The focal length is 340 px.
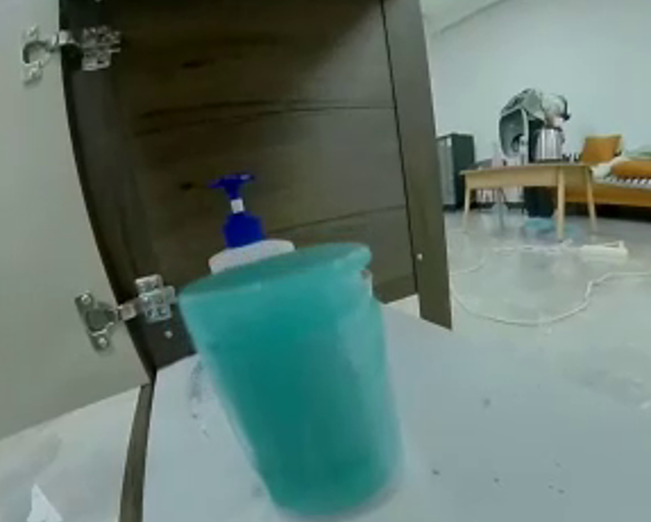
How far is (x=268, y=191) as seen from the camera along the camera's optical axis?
439mm

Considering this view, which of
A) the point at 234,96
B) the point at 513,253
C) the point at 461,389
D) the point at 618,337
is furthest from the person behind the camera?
the point at 513,253

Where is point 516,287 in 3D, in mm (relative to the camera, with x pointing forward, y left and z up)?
(1090, -658, -64)

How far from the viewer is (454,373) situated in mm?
238

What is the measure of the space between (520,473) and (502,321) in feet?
2.613

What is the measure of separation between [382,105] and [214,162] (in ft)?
0.772

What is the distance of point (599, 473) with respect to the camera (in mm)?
111

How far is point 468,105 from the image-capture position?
4653 mm

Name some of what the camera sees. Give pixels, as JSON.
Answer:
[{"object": "bottle", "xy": [298, 386]}]

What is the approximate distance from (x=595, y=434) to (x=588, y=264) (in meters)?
1.458

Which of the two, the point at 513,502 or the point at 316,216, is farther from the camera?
the point at 316,216

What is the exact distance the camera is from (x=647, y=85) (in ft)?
8.008

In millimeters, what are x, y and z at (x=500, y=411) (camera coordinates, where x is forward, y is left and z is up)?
(181, -109, -91)

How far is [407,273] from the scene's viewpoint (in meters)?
0.524

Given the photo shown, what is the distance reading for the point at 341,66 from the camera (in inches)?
17.98

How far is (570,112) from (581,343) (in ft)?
12.777

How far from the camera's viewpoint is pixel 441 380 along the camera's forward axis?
0.233m

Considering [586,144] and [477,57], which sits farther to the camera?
[477,57]
